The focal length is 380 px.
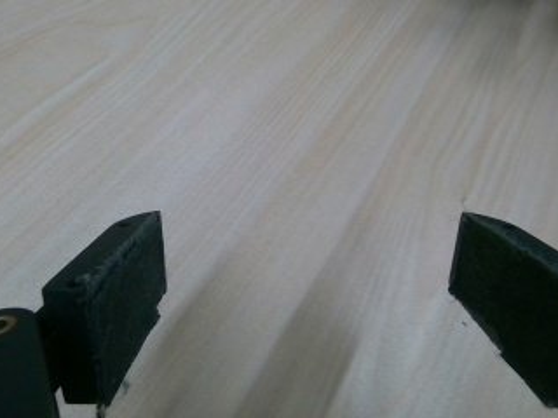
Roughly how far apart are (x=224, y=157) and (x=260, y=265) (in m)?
0.047

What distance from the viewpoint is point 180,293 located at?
124mm

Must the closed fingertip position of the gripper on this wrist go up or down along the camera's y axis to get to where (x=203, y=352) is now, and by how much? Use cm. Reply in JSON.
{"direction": "down", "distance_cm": 3.7}

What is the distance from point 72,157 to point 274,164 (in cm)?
7.6

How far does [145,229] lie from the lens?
0.279 ft

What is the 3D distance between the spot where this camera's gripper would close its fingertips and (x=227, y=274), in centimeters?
3.5

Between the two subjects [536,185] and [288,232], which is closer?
[288,232]

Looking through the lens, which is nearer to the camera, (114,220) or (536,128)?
(114,220)

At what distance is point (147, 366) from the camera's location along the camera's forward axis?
0.113 meters

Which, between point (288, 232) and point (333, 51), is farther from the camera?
point (333, 51)

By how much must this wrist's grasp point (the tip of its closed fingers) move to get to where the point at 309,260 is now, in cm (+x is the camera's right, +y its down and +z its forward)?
(0.2, 1.1, 2.5)

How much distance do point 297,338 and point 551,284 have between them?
0.077 m

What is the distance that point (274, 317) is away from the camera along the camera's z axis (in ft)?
0.416

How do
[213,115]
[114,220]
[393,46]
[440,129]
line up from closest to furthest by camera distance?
1. [114,220]
2. [213,115]
3. [440,129]
4. [393,46]

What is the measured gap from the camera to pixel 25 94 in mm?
148

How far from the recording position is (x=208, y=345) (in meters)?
0.119

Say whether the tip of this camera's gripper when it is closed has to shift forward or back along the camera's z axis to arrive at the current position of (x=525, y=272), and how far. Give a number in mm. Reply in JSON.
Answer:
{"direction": "back", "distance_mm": 39}

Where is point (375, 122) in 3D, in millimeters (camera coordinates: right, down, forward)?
(45, -40, 176)

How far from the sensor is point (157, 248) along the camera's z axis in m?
0.092

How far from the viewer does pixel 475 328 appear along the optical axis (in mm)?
138

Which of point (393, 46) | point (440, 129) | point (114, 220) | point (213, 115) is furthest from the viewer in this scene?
point (393, 46)

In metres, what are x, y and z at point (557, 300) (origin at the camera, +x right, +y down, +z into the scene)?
(0.049, 0.016, 0.067)

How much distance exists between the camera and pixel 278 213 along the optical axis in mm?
145

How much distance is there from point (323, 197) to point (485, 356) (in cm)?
8.2

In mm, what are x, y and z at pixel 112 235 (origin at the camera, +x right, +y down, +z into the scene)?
(-36, 6, 80)

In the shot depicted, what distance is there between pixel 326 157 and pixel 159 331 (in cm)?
9.4

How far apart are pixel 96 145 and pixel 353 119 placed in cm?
10.9
